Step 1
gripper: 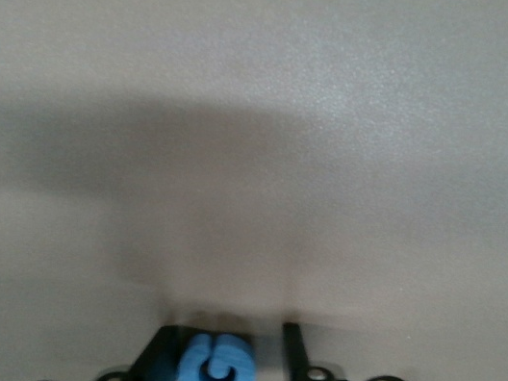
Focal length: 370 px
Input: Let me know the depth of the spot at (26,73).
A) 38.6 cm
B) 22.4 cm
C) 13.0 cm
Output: C
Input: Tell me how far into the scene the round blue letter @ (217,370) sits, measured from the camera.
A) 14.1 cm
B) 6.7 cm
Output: A
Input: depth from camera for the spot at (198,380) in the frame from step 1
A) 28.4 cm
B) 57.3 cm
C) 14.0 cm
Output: C
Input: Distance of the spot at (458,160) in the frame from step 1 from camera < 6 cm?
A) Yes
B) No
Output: B
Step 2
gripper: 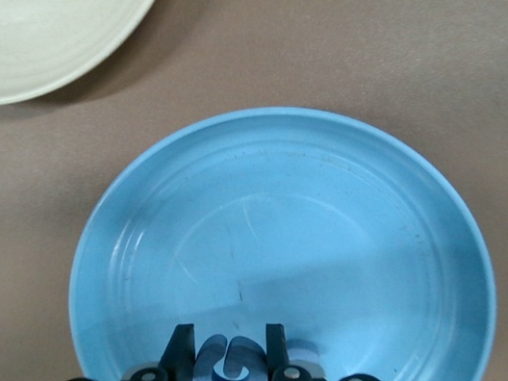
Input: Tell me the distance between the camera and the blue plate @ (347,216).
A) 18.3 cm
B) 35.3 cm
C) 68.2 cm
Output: A
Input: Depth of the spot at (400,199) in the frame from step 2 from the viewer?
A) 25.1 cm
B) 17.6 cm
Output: B
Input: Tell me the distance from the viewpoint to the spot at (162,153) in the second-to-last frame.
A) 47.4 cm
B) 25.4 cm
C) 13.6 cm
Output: C
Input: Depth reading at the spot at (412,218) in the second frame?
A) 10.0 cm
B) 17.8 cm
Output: B
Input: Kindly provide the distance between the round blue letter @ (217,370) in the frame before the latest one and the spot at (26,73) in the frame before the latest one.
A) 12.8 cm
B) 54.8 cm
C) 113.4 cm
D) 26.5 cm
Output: A
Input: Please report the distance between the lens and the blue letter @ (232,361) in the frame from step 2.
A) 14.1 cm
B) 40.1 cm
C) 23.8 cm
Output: A
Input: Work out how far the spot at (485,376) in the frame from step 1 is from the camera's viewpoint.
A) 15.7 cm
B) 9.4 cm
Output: A
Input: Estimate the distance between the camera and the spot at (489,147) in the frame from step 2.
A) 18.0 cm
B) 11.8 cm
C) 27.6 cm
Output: A
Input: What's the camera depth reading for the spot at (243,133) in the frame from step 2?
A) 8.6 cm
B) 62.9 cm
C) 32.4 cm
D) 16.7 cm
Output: D
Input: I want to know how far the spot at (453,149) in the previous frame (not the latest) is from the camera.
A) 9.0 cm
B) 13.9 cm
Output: B
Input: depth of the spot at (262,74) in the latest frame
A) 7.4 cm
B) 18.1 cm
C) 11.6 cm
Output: B
